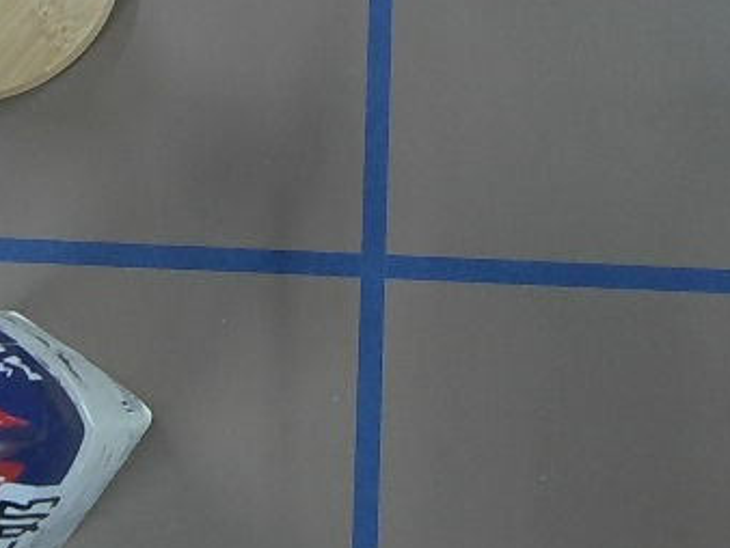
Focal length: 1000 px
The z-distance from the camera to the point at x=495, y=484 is 0.41 m.
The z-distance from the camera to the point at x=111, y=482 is 0.40 m.
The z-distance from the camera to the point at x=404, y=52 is 0.43 m.
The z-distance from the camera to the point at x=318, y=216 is 0.42 m.
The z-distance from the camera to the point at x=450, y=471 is 0.41 m.
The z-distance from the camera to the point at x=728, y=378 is 0.42 m.
